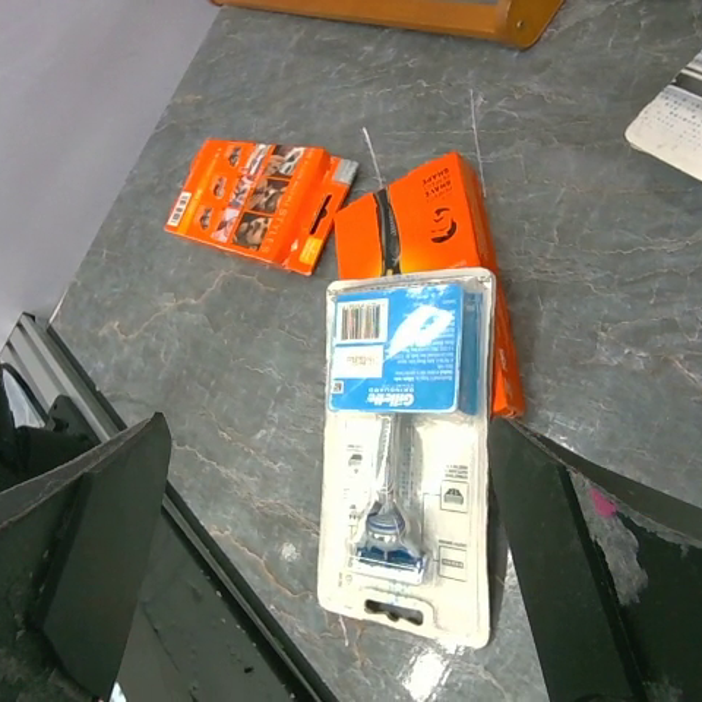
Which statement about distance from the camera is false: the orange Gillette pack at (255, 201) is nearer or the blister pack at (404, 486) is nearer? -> the orange Gillette pack is nearer
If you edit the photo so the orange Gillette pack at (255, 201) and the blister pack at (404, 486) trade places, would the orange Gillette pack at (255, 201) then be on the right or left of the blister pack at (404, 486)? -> right
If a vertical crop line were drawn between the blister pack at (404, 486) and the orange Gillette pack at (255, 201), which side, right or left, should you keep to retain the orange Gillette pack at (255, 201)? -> left
